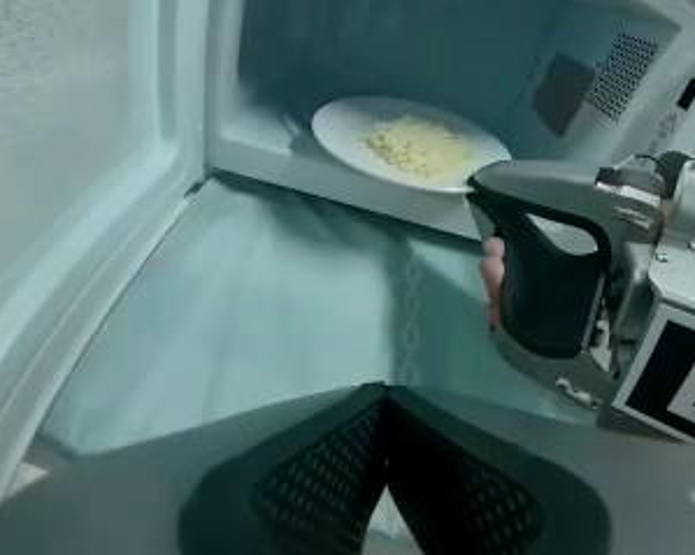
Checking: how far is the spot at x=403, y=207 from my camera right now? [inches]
about 10.4 in

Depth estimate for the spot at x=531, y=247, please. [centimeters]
about 17.4 cm

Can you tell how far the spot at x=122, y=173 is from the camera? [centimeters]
about 17.5 cm

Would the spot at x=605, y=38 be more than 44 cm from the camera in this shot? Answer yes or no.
no

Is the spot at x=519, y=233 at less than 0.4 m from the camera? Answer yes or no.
yes

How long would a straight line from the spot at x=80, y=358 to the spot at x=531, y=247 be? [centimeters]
about 24.2 cm

